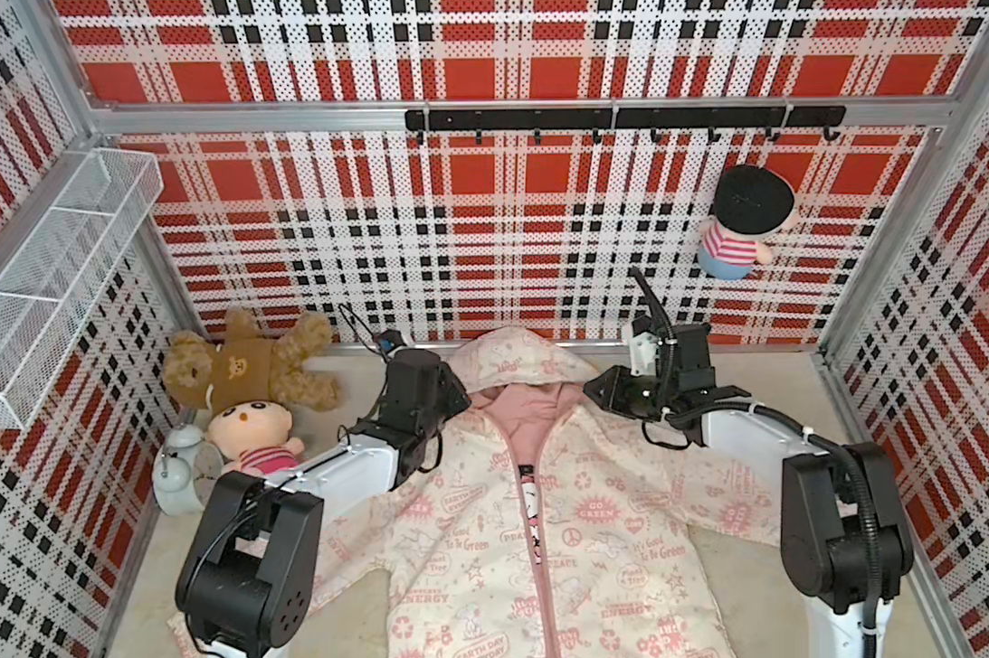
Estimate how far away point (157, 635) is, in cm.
90.5
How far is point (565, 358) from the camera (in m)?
1.18
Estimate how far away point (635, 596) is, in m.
0.93
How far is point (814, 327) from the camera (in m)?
1.25
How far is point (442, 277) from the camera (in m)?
1.18
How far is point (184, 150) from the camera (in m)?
0.97
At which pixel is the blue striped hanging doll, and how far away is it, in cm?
(750, 202), 94.0 cm
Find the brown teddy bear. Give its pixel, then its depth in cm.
(245, 365), 109.1 cm
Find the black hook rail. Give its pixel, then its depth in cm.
(537, 121), 90.4 cm
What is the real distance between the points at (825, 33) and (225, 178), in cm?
85.8
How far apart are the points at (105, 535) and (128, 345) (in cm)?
29.4
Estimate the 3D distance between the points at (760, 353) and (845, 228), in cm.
26.4
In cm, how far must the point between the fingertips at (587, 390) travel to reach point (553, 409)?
11.3
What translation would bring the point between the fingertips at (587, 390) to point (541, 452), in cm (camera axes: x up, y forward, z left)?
-9.9, 4.1, 6.9
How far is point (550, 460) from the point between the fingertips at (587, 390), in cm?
13.1
